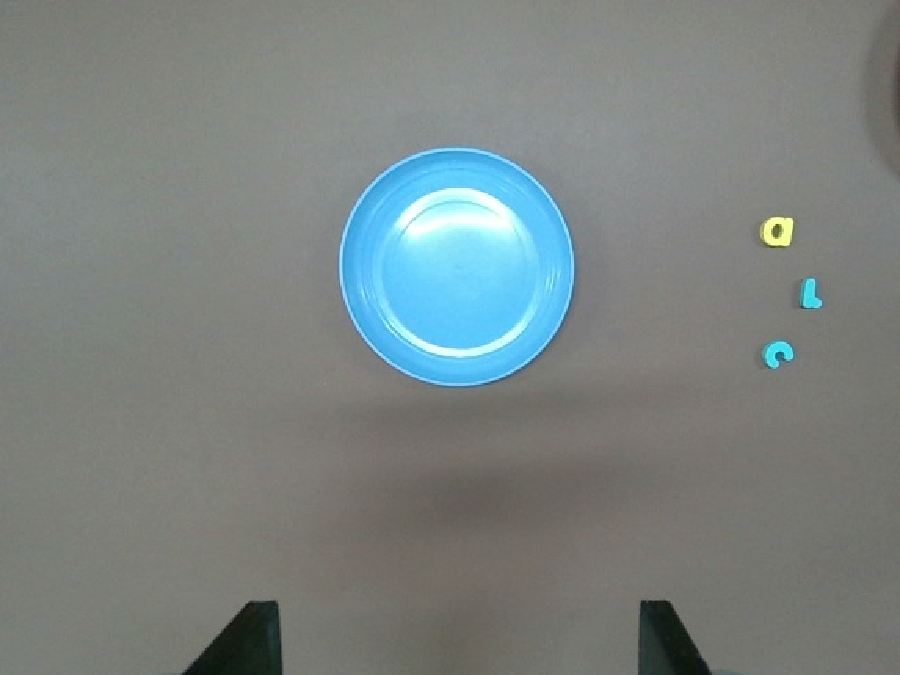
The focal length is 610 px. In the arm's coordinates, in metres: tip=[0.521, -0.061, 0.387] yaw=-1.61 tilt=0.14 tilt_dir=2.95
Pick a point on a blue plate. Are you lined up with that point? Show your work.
Blue plate: at (458, 267)
Spot straight below the gripper: (497, 355)
Offset right in the picture ≈ -0.032 m
Offset up in the picture ≈ 0.076 m
Picture right, in the arm's axes = (cos(yaw), sin(yaw)) = (cos(-1.61), sin(-1.61)) = (-0.039, -0.999)
Picture up, in the arm's axes = (-sin(yaw), cos(yaw)) = (0.999, -0.039)
Move = offset right × picture right + offset up × picture up = -0.032 × (-0.039, -0.999) + 0.076 × (0.999, -0.039) = (0.077, 0.029) m
Goal = tip + move = (0.521, -0.061) + (0.077, 0.029) = (0.598, -0.032) m
Distance to move = √(0.077² + 0.029²) = 0.082 m
Lined up (within 0.02 m)? 0.082 ≥ 0.02, so no
